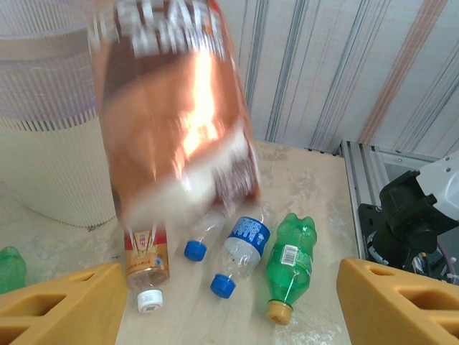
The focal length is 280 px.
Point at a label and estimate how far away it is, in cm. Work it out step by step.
Pixel: (251, 230)
Edge pixels: (235, 224), (266, 242)
Span in the image = √((266 - 235)² + (242 - 224)²) = 36 px
True span ≈ 5.3 cm
Distance from the camera = focal length · true span / span in the image = 280 · 5.3 / 36 = 41.2 cm
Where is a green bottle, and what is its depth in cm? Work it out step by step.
Pixel: (289, 269)
Edge pixels: (279, 324), (298, 218)
Span in the image = √((298 - 279)² + (324 - 218)²) = 108 px
True span ≈ 15.3 cm
Distance from the camera = focal length · true span / span in the image = 280 · 15.3 / 108 = 39.7 cm
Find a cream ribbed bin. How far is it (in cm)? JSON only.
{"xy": [54, 169], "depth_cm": 35.3}
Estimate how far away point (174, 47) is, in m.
0.092
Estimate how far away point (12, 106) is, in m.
0.283
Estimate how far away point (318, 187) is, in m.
0.568
